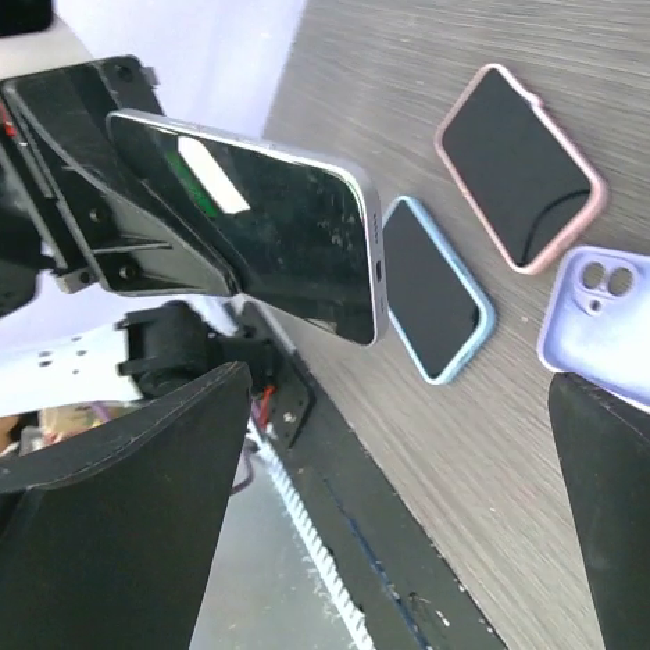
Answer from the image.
> Pushing the pink-cased phone leftward: does that bring it nearer the image centre?
1. no 2. yes
2.
> Suppose a check flags an error unless the pink-cased phone sits left of the gripper from the camera's view. Would the check pass?
1. yes 2. no
2.
